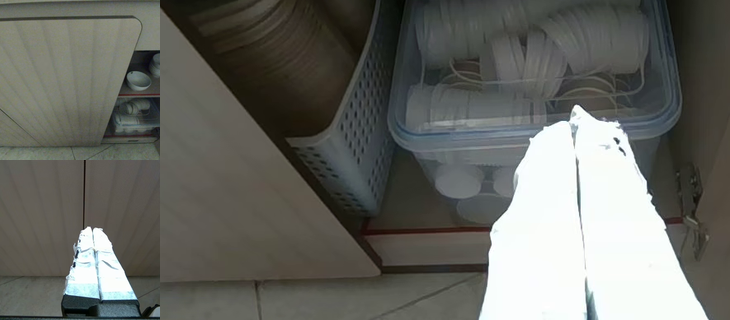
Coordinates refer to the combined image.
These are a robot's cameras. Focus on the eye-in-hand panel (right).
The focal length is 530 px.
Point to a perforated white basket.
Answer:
[352,145]

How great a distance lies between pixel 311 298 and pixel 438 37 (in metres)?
0.423

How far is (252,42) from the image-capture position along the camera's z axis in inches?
22.27

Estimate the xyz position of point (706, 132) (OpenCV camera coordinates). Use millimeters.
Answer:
(258, -28, 490)

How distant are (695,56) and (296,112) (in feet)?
1.450

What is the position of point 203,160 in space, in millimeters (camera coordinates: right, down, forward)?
(-212, 1, 514)

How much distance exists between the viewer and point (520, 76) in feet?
1.909

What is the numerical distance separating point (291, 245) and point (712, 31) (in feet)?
1.705

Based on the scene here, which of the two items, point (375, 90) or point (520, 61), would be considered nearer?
point (520, 61)

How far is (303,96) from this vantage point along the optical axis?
24.73 inches

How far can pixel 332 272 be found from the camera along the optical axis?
737 mm

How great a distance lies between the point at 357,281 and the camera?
80.1cm

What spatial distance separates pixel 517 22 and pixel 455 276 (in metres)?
0.367

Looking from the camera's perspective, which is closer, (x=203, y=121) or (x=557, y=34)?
(x=203, y=121)

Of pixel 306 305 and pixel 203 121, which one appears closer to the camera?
pixel 203 121

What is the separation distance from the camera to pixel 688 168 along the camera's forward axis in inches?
22.46

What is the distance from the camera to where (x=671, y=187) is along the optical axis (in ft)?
2.039

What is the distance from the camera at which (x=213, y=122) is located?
0.460m
